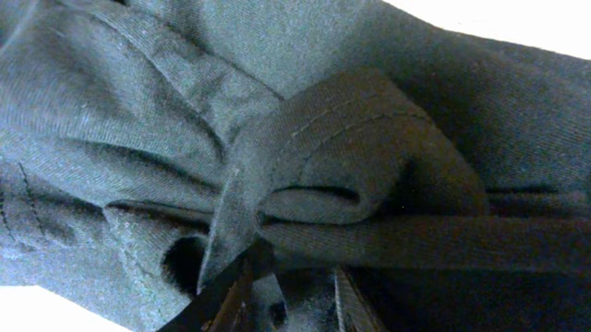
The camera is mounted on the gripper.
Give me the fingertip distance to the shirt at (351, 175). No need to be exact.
approximately 4 cm
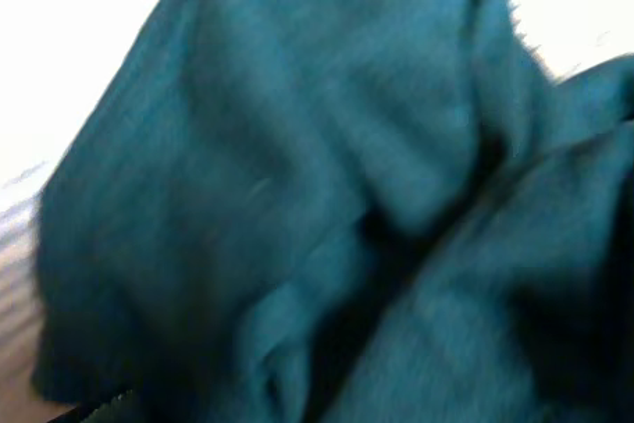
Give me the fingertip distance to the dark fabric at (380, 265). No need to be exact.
approximately 4 cm
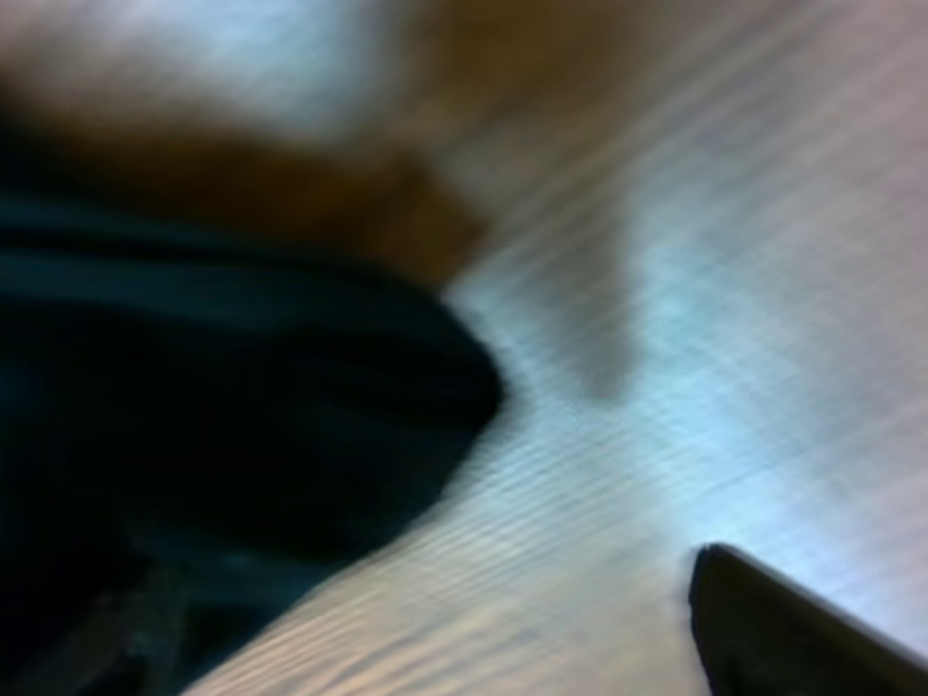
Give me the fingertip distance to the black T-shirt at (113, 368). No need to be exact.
approximately 6 cm
